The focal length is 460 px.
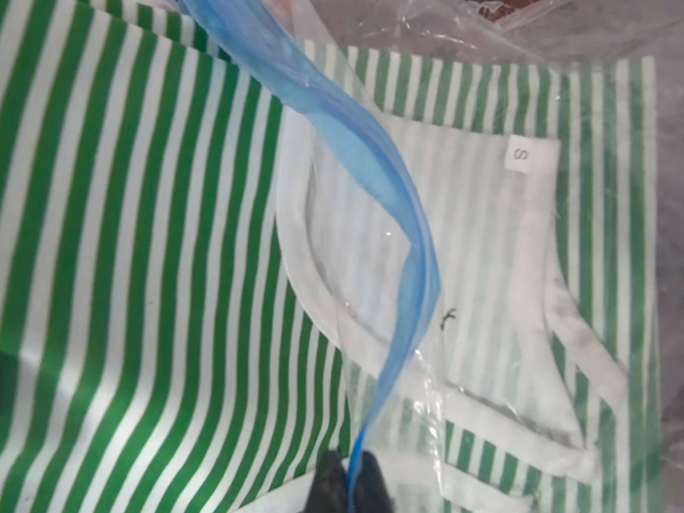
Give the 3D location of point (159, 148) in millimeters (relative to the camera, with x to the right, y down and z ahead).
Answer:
(-59, -33, 147)

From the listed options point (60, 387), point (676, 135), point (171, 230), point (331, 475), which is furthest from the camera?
point (676, 135)

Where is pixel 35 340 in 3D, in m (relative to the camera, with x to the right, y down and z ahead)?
(-0.077, 0.019, 0.118)

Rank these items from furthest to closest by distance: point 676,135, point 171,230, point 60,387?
1. point 676,135
2. point 171,230
3. point 60,387

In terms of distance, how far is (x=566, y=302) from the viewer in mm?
200

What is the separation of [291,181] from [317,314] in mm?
56

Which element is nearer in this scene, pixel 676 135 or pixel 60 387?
pixel 60 387

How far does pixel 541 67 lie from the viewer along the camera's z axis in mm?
210

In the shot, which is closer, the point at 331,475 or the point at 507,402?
the point at 331,475

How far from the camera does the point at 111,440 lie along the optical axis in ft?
0.445

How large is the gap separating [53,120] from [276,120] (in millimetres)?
82

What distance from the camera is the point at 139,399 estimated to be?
13.5 cm

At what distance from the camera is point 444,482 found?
214 millimetres

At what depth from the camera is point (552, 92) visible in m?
0.208

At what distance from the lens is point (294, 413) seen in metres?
0.191

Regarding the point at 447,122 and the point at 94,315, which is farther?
the point at 447,122

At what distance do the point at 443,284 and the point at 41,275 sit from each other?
155 millimetres

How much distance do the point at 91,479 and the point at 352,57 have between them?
0.196 metres

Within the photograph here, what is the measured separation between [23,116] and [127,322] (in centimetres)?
5.8

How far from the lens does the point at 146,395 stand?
0.448 ft

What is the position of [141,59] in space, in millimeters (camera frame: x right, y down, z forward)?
(-63, -58, 141)

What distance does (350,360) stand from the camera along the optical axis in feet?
0.723

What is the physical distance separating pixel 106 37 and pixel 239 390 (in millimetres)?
114
